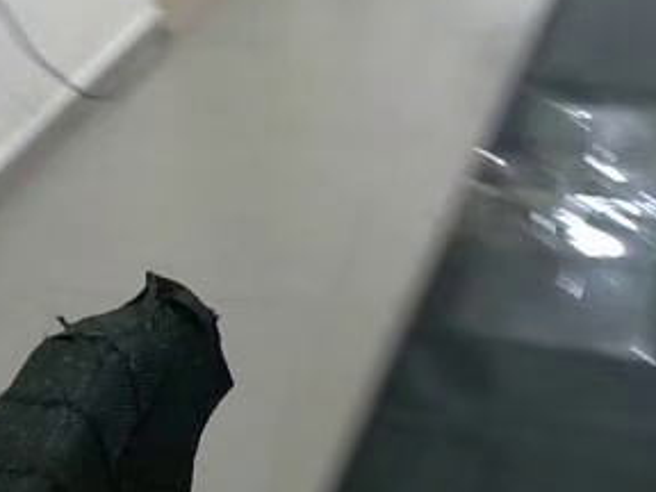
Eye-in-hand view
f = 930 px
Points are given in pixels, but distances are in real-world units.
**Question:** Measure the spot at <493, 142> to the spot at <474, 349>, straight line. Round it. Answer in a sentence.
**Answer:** From the spot at <493, 142> to the spot at <474, 349> it is 12 cm.

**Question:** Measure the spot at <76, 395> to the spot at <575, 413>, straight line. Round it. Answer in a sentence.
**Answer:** From the spot at <76, 395> to the spot at <575, 413> it is 18 cm.

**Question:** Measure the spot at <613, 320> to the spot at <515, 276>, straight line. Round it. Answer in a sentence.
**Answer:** From the spot at <613, 320> to the spot at <515, 276> it is 3 cm.

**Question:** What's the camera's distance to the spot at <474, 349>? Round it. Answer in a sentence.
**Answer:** The distance from the camera to the spot at <474, 349> comes out to 25 cm.

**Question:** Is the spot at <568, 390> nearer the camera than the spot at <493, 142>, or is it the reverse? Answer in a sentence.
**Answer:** From the camera's viewpoint, the closer of the spot at <568, 390> and the spot at <493, 142> is the spot at <568, 390>.

